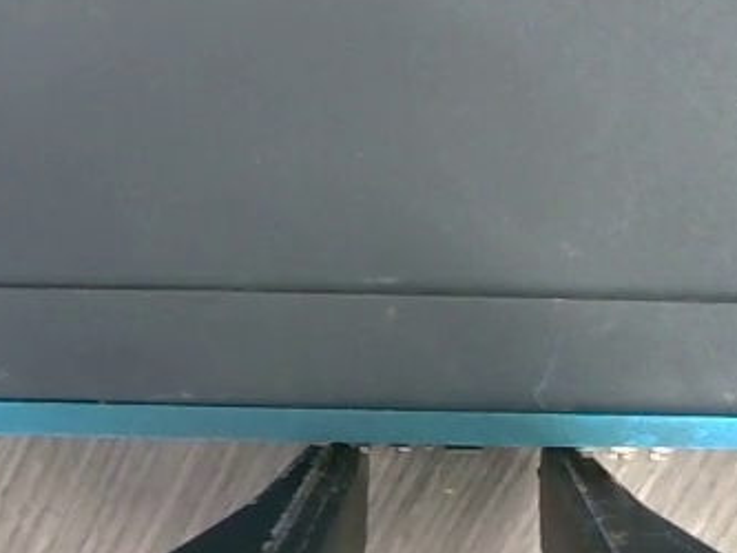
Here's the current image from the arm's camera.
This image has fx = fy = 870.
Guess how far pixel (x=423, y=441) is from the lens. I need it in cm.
Somewhere near 11.7 centimeters.
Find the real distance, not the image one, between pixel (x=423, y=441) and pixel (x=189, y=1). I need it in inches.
~2.5 inches
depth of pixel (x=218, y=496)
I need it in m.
It's about 0.167 meters away.
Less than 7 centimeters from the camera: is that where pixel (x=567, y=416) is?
No
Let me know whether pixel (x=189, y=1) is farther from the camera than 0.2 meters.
No
